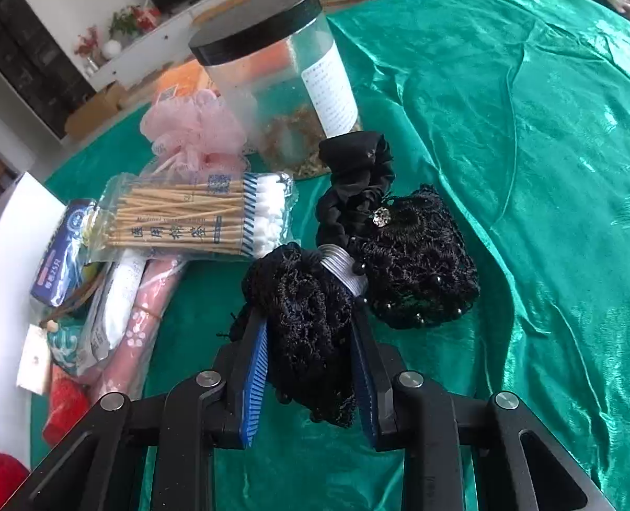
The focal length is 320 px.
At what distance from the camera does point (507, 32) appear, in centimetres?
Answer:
~24.4 cm.
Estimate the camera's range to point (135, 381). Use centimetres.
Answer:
~16.9 cm.
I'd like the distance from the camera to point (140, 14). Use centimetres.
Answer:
~179.1 cm.
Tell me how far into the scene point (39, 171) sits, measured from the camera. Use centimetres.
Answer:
~249.6 cm.
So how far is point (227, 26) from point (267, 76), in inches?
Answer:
~1.6 in.
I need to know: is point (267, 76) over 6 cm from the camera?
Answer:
Yes.
